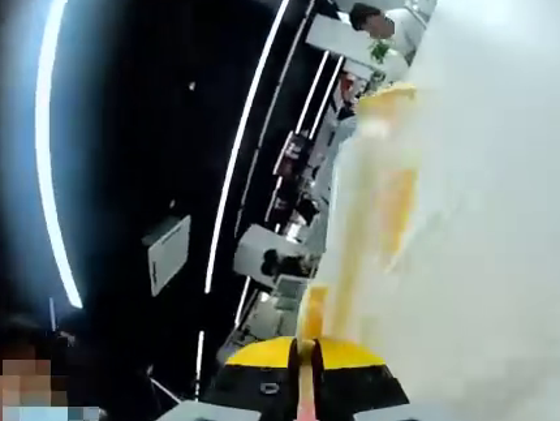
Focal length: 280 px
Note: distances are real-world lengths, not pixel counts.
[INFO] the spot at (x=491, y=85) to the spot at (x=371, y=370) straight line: 0.240 metres
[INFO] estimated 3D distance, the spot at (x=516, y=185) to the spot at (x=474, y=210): 0.039 metres
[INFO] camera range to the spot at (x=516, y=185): 0.113 metres
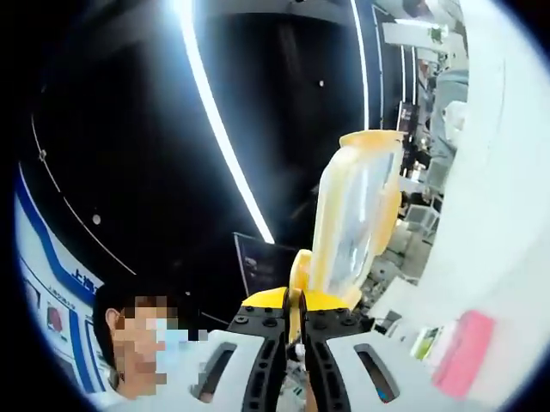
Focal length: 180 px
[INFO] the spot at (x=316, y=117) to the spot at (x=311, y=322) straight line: 3.091 metres
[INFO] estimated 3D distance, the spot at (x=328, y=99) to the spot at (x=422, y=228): 2.866 metres
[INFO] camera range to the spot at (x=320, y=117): 2.769 metres
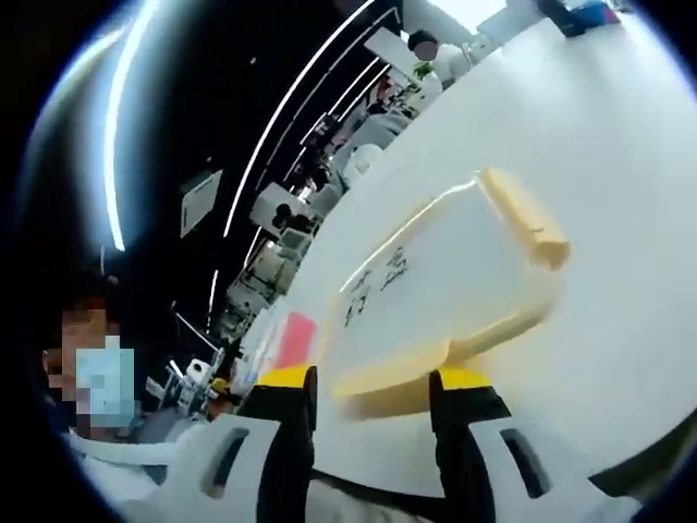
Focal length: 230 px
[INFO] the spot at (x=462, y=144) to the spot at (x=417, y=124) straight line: 0.555 metres
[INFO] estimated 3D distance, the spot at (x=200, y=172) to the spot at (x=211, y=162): 0.257 metres
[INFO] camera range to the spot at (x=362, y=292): 0.246 metres
